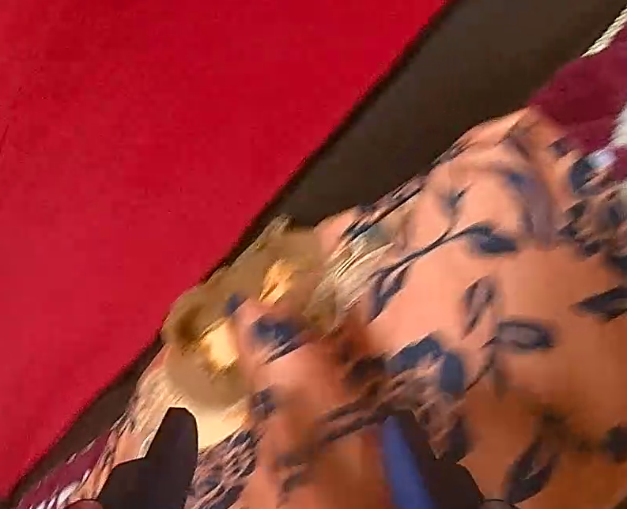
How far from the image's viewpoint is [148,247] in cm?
43.2

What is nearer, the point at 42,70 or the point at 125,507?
the point at 125,507

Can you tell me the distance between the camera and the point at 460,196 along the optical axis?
0.783ft

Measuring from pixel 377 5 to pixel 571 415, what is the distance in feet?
0.958

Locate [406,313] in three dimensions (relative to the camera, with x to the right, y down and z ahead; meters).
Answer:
(0.047, 0.029, 0.241)

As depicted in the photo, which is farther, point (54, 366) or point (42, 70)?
point (54, 366)

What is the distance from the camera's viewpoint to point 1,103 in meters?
0.426

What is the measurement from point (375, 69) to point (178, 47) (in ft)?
0.529

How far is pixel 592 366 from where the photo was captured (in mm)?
159

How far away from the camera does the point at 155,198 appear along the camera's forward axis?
41.5 cm

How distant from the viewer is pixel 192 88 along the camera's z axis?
37.3cm

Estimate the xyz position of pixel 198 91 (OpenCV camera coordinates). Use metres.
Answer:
(-0.092, -0.134, 0.373)

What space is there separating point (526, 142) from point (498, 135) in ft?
0.057

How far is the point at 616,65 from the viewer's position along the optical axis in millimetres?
215

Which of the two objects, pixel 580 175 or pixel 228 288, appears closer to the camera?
pixel 580 175

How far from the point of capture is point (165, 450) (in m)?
0.095

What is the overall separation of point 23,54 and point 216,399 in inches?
15.36
